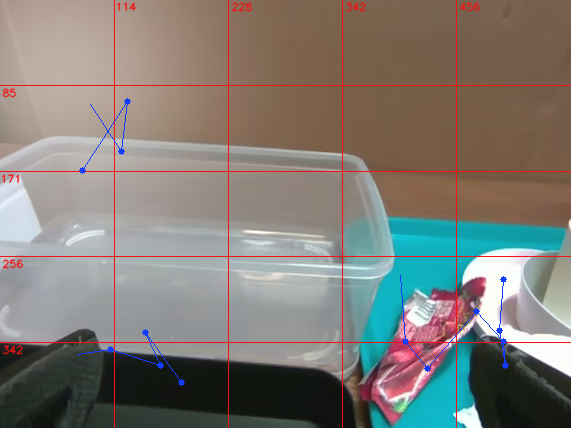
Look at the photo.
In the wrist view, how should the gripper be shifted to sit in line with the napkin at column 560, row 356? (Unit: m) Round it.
right: 0.18 metres, down: 0.12 metres
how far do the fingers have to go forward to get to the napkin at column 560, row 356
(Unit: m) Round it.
0.11 metres
